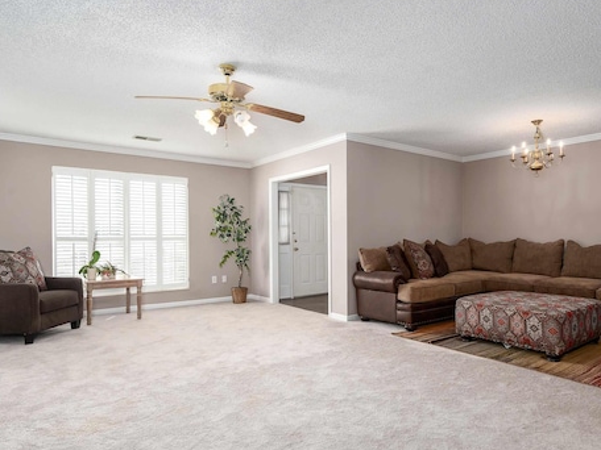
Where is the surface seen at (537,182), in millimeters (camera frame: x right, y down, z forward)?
(3653, -663, 6248)

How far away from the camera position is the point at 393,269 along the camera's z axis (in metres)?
5.53

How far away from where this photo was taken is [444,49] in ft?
10.2

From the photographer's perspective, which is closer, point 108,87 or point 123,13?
point 123,13

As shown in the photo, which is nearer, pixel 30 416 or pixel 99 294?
pixel 30 416

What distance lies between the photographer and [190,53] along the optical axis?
332 cm

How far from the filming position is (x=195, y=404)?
2.93m

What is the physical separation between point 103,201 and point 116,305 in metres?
1.57

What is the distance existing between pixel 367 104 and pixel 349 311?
8.93 feet

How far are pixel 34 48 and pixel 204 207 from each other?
4336mm

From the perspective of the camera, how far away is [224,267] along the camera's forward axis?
777cm

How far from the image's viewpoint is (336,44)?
311 cm

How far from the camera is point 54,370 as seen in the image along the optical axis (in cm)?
382

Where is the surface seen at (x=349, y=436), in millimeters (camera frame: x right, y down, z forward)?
(282, 1189, 2333)

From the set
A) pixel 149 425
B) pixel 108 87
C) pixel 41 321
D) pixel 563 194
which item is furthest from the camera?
pixel 563 194

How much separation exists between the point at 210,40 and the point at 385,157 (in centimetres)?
366

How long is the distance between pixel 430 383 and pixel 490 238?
4.44 metres

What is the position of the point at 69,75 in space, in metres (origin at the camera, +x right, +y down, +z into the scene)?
(-1.92, -1.25, 3.90)

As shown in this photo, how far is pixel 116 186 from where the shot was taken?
6836 mm

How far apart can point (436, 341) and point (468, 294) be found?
1.56 metres

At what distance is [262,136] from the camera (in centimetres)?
595

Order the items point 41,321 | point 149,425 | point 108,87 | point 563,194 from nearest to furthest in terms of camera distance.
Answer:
point 149,425 < point 108,87 < point 41,321 < point 563,194

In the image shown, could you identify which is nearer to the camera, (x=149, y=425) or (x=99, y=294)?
(x=149, y=425)
